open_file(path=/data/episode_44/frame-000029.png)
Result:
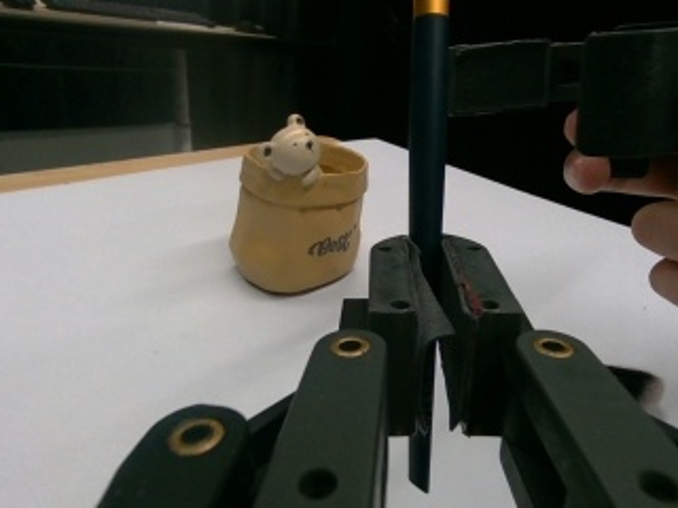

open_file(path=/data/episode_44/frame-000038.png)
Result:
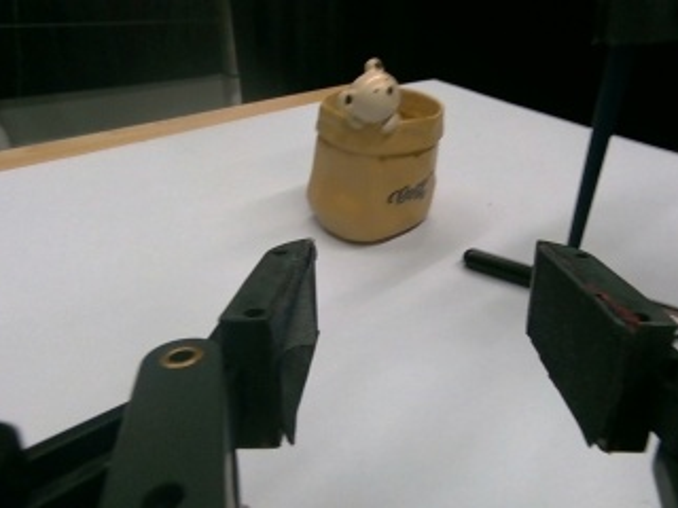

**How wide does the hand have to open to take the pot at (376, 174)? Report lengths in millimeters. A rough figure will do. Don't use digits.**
Seventy-three millimetres

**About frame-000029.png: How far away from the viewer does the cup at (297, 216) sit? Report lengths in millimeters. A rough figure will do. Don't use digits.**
Two hundred sixty millimetres

